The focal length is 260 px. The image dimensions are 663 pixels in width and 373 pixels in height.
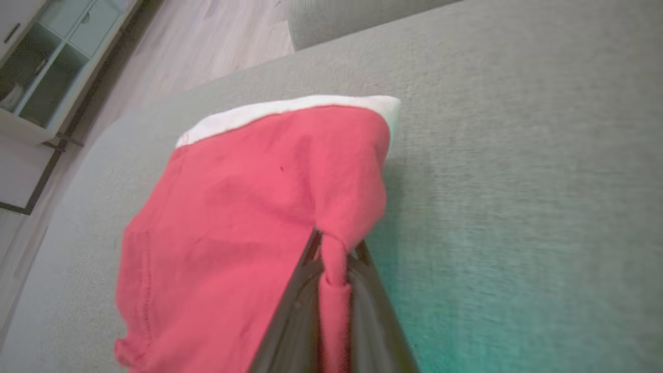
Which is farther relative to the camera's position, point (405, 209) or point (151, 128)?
point (151, 128)

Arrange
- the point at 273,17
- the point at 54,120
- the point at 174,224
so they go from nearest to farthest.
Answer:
the point at 174,224 → the point at 273,17 → the point at 54,120

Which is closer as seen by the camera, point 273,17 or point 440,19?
point 440,19

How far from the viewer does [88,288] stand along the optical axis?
0.835 feet

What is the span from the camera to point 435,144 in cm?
14.4

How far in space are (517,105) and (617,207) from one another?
0.07m

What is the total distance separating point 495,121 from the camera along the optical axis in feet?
0.44

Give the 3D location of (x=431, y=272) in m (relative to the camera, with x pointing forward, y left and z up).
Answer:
(0.121, -0.047, -0.031)

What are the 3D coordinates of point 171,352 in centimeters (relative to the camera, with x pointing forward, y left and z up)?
(11.0, 7.1, -6.4)

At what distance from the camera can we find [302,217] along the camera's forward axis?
0.11m

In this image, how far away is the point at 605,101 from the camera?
11.7 centimetres

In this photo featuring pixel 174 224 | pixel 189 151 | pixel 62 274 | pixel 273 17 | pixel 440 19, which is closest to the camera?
pixel 174 224

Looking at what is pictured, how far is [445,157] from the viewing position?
0.14 meters

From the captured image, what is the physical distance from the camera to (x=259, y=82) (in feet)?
0.86

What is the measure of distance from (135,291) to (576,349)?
199 millimetres

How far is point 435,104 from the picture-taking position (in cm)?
15.5

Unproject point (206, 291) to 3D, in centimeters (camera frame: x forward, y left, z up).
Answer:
(11.2, 5.5, -3.7)

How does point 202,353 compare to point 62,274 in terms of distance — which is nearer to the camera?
point 202,353

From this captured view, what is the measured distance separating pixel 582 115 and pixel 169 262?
0.699 ft

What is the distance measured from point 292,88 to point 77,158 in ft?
6.44

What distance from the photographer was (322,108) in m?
0.12

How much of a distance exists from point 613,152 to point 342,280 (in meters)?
0.14

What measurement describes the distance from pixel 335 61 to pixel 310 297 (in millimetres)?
214
